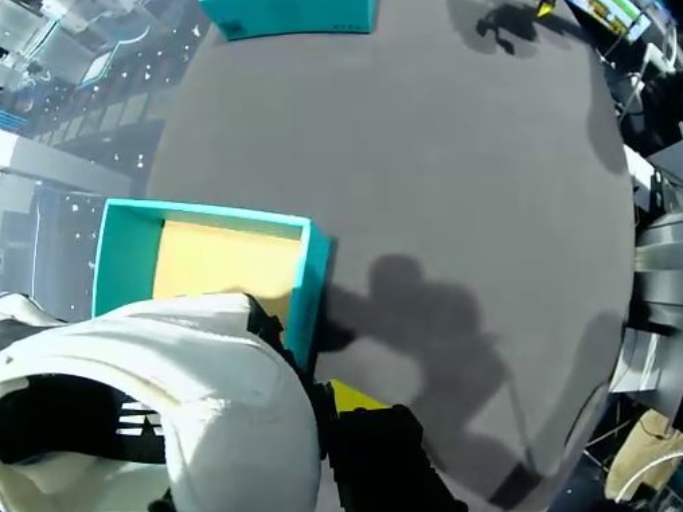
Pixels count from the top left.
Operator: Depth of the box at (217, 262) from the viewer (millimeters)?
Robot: 407 millimeters
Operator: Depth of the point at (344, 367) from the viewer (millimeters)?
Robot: 386 millimeters
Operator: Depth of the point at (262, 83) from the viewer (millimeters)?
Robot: 428 millimeters
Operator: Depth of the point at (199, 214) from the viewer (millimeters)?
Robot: 297 millimeters
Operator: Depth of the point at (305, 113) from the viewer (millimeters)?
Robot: 416 millimeters
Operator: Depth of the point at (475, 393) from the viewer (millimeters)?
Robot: 364 millimeters
